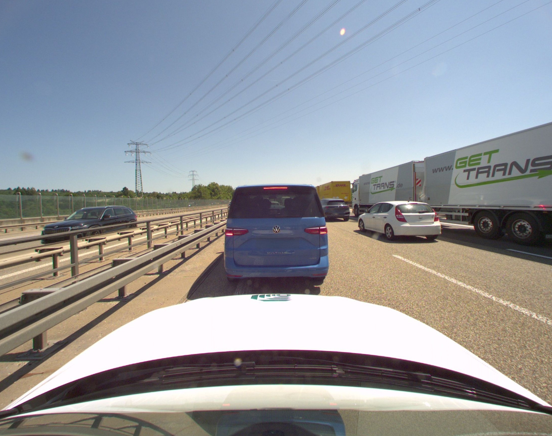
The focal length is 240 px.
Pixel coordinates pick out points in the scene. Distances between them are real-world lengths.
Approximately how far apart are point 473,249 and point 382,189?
1049 centimetres

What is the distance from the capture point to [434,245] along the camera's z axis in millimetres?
8213

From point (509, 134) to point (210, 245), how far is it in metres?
10.6

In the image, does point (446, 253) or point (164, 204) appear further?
point (164, 204)

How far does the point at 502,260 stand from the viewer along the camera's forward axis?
6243mm

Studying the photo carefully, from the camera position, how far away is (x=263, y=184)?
4765 millimetres

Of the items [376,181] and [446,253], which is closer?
[446,253]

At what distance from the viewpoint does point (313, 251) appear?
4.23 meters

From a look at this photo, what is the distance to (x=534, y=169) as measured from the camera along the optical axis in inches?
300

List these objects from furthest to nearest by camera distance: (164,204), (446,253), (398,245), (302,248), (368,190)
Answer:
(164,204) > (368,190) > (398,245) > (446,253) > (302,248)

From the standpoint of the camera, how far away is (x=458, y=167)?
10521mm

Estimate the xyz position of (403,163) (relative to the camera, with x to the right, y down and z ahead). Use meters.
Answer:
(7.54, -3.20, 14.57)

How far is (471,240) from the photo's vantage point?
9.16 meters

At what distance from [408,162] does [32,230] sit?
31923mm

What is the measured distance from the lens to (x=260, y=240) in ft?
13.3

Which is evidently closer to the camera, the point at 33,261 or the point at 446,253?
the point at 33,261

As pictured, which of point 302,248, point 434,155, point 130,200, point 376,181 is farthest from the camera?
point 130,200

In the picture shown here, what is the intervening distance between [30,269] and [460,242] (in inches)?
511

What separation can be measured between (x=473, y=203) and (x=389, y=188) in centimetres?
676

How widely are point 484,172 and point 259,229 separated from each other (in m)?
9.80

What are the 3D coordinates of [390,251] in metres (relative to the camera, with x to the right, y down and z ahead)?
(3.33, 0.97, 7.36)

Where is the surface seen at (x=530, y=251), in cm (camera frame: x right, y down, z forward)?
(717, 91, 725)

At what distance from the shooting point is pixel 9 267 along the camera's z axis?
4342 mm
